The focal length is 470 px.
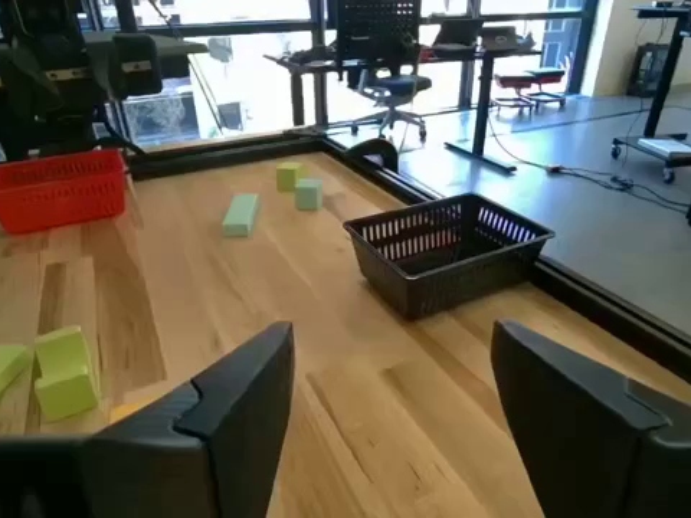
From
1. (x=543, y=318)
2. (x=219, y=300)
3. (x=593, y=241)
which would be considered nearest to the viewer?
(x=543, y=318)

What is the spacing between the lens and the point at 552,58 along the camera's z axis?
450.7 cm

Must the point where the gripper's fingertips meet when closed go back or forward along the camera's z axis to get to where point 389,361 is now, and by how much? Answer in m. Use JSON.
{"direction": "forward", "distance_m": 0.238}

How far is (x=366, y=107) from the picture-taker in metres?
3.586

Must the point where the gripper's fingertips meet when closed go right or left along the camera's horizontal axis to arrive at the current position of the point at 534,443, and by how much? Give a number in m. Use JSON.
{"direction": "right", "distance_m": 0.022}

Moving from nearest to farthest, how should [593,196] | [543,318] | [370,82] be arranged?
[543,318]
[593,196]
[370,82]

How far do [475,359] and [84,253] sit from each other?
0.415 metres

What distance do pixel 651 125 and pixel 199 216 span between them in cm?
383.7

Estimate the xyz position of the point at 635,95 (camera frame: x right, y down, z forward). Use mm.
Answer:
(3102, -1747, 4876)

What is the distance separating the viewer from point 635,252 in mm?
2227

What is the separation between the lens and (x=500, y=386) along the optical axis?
98mm

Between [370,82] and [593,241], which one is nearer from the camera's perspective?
[593,241]

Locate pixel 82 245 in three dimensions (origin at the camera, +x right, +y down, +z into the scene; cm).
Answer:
(-29.0, -1.5, 51.8)

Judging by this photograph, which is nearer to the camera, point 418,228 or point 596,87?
point 418,228

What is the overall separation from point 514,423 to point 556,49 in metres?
5.265

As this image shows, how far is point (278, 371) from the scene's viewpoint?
0.090m

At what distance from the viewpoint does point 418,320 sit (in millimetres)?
390

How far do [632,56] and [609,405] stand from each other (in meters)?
5.750

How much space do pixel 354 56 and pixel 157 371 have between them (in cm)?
238.1

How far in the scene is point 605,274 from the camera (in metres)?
2.064

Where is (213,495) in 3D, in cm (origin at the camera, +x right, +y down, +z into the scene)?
(-1.8, 3.2, 6.2)

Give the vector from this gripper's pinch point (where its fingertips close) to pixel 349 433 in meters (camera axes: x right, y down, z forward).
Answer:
(-0.011, 0.090, 0.181)

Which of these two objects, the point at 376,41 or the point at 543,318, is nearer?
the point at 543,318

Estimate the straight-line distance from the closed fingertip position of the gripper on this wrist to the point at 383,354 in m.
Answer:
0.251

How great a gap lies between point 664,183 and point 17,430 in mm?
3577

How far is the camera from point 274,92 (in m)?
3.558

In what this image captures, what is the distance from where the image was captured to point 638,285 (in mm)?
1979
